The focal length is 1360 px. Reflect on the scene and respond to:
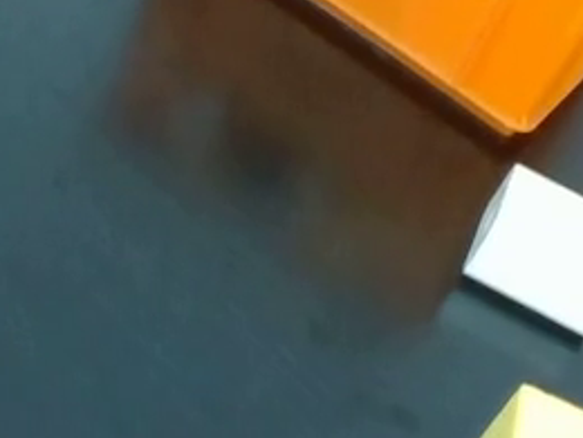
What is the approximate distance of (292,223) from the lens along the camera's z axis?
489 millimetres

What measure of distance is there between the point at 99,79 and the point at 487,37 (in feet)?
0.535

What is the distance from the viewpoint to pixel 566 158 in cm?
58.0

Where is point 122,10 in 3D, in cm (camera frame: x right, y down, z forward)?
(-6.7, -8.3, 53.8)

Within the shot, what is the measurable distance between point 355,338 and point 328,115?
11.4 cm

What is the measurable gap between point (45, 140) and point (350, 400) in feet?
0.456

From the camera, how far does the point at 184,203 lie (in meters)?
0.476

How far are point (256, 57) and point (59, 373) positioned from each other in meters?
0.192

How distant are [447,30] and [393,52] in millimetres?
28

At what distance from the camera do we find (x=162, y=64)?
524mm

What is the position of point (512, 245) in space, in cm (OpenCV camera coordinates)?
(7.9, 1.0, 49.1)

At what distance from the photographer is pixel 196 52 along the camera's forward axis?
53.8 centimetres

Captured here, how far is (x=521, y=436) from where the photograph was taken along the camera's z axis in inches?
16.01

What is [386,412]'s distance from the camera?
443 mm

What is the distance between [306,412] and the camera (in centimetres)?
43.0

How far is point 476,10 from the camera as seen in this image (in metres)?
0.558

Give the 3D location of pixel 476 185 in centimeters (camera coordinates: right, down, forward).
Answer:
(7.4, -1.3, 54.5)

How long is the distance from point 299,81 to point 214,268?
0.119 m
